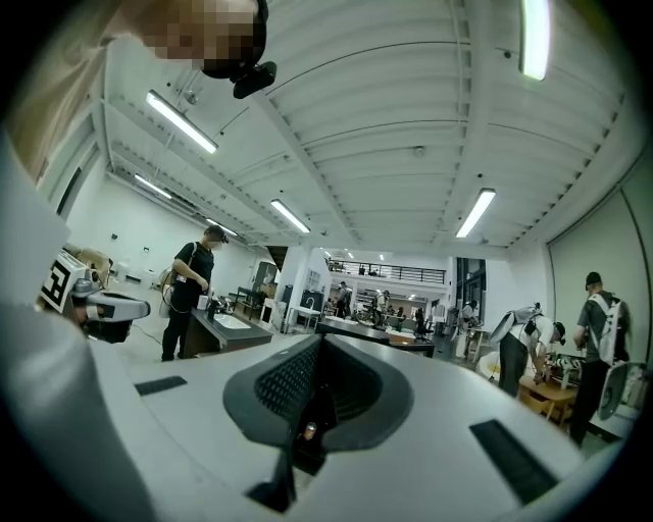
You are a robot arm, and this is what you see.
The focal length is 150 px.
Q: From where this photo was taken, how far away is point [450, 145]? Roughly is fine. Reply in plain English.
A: Estimated at 4ft.
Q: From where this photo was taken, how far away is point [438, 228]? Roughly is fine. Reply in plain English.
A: Estimated at 10ft.
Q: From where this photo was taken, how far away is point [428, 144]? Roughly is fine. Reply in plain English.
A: Estimated at 5ft.
